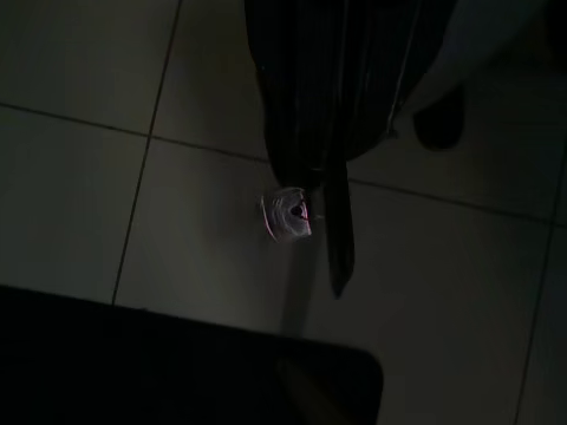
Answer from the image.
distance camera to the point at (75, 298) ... 65.7 cm
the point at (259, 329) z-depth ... 66.2 cm
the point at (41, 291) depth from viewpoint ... 65.1 cm
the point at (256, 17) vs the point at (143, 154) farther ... The point at (143, 154)
